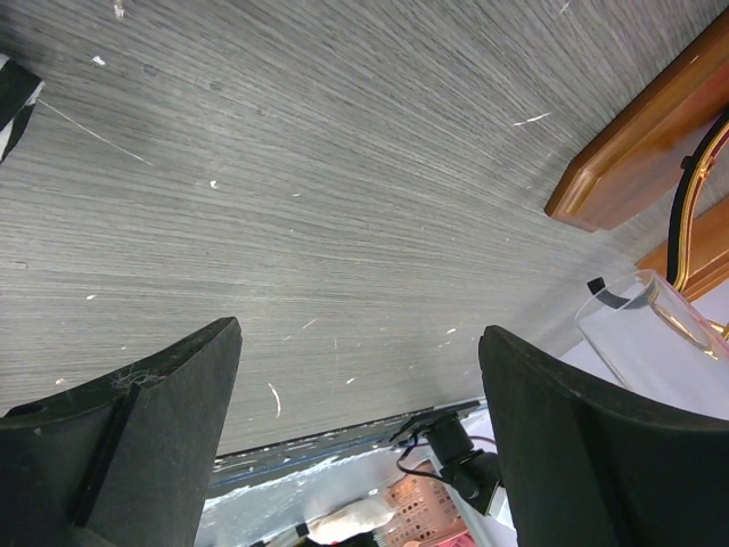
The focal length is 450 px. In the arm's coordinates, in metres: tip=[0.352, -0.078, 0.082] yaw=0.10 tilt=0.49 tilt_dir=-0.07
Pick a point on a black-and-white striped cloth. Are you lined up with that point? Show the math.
Black-and-white striped cloth: at (21, 86)
Spot straight below the gripper: (279, 190)
Offset right in the picture ≈ -0.060 m
Offset up in the picture ≈ 0.069 m
Picture right, in the arm's axes = (cos(yaw), sin(yaw)) = (cos(0.10), sin(0.10)) = (0.995, 0.100)
Picture up, in the arm's axes = (-sin(yaw), cos(yaw)) = (-0.100, 0.995)
Move = offset right · picture right + offset up · picture up = -0.060 · (0.995, 0.100) + 0.069 · (-0.100, 0.995) = (-0.067, 0.063) m
Target = tip + move = (0.352, -0.078) + (-0.067, 0.063) = (0.285, -0.015) m
Distance to move = √((-0.067)² + 0.063²) = 0.092 m
Lined up (within 0.02 m)? 0.092 ≥ 0.02, so no
